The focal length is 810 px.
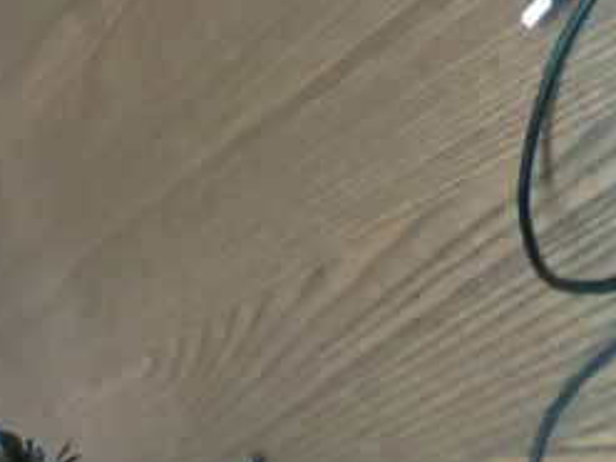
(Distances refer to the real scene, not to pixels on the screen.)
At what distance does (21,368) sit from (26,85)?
23.3 centimetres

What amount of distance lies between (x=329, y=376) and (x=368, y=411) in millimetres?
32

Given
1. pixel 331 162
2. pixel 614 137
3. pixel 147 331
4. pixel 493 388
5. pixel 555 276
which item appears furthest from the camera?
pixel 147 331

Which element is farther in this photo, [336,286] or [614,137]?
[336,286]

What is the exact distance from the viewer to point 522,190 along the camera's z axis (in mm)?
346

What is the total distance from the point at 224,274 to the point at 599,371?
0.827ft

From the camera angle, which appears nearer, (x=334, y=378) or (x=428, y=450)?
(x=428, y=450)

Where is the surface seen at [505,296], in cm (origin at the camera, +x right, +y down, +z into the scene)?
(9.0, 3.0, 35.8)

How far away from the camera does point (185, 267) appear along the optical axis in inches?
21.16

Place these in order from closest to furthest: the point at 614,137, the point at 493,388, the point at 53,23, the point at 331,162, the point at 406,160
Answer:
the point at 614,137, the point at 493,388, the point at 406,160, the point at 331,162, the point at 53,23

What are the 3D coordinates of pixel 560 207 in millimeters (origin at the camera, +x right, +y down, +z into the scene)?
(108, -10, 333)

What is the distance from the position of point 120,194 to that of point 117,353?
0.373 ft

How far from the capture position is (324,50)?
42.9 centimetres

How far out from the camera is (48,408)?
69.4 cm

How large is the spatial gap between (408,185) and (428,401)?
0.351 ft

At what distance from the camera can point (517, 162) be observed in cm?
34.6

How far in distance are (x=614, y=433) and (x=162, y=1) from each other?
0.379m

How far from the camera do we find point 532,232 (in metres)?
0.345

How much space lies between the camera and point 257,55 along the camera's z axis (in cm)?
46.8

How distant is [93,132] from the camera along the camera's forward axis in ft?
1.993

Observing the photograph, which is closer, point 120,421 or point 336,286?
point 336,286

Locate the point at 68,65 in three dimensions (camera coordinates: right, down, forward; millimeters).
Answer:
(-171, -122, 623)

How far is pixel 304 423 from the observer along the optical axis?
0.468 meters
